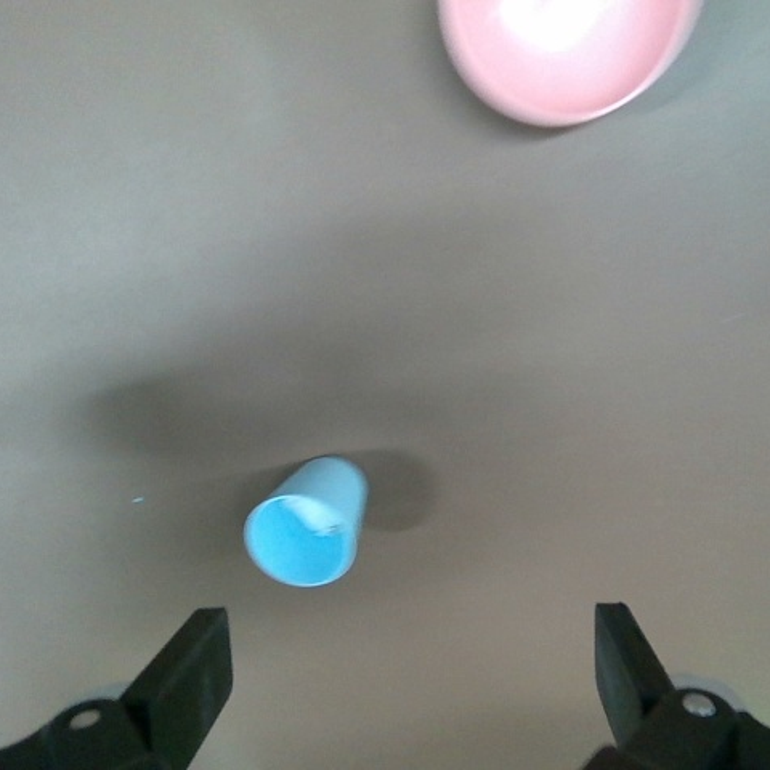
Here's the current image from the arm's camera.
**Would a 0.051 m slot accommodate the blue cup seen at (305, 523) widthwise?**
no

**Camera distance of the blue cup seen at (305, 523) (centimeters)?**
approx. 49.2 cm

